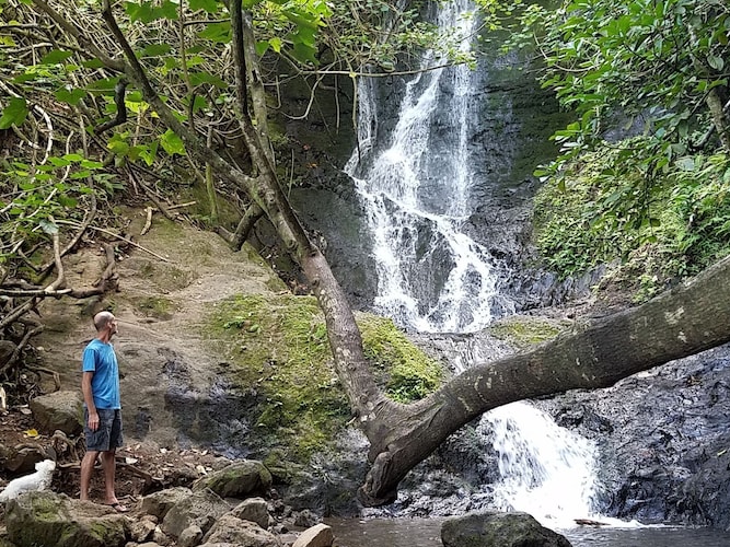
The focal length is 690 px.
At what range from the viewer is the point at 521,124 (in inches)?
622

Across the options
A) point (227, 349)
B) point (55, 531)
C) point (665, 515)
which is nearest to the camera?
point (55, 531)

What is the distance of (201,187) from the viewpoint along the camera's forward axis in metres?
12.0

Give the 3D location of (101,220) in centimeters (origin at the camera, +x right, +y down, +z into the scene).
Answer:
(-351, -71, 912)

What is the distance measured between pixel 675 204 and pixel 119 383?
7808 millimetres

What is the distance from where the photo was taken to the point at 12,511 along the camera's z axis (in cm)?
402

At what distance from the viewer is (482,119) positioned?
16258mm

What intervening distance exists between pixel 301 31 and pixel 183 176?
9775 mm

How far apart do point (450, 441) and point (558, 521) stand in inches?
50.8

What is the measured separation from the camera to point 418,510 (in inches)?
263

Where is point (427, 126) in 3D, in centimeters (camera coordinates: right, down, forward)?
(149, -352, 1648)

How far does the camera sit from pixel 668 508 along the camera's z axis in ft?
21.4

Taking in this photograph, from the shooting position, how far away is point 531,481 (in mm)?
7326

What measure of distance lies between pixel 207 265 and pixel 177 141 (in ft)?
22.7

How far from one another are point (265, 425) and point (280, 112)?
8742 mm

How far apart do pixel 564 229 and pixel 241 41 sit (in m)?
11.0

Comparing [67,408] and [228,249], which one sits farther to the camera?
[228,249]

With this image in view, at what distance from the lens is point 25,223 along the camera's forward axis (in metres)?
4.88

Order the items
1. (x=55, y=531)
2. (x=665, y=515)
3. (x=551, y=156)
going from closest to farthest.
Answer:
(x=55, y=531), (x=665, y=515), (x=551, y=156)

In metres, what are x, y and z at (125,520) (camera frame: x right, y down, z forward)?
(-1.58, 1.63, 4.55)

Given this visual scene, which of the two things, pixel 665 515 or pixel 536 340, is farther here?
pixel 536 340

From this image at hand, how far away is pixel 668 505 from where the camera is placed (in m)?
6.55
